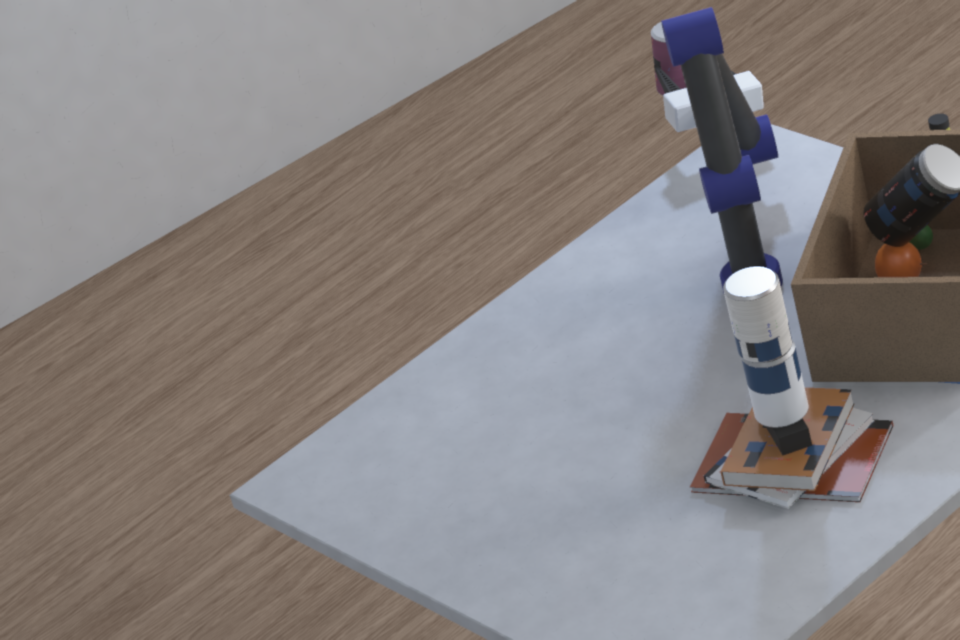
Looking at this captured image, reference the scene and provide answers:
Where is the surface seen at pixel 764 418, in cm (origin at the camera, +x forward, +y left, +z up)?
(429.3, -38.3, -13.3)

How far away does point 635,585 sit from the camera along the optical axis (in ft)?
13.86

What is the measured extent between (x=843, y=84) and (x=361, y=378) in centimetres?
128.5

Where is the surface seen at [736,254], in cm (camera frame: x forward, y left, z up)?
(466.7, -37.6, 9.6)

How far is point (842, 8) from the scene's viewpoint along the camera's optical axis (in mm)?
7098

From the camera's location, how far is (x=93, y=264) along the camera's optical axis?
22.661 ft

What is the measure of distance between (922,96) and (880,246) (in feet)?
6.73

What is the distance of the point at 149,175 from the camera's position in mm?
6909

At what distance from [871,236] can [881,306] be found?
38.6 centimetres

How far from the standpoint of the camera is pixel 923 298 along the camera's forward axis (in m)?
4.35

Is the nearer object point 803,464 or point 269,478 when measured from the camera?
point 803,464

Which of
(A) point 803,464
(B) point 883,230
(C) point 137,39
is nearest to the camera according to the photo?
(A) point 803,464

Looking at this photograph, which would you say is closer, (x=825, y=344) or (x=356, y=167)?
(x=825, y=344)

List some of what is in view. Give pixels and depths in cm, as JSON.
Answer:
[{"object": "book", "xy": [796, 467], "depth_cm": 427.0}, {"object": "jar", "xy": [914, 196], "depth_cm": 449.6}]

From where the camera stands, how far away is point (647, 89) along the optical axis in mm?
7010

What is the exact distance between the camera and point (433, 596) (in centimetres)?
430.6

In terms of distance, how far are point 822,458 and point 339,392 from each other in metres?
2.17

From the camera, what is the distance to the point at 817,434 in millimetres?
4318
